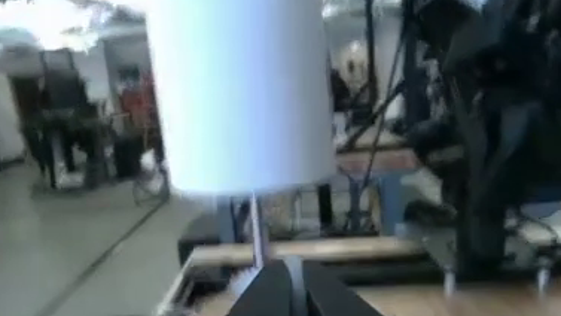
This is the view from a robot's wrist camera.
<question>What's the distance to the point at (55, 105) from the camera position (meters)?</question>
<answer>5.05</answer>
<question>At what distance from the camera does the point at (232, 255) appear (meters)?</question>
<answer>0.70</answer>
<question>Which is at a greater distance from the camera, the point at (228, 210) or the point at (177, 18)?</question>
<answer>point at (228, 210)</answer>
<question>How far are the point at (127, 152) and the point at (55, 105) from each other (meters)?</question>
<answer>0.88</answer>
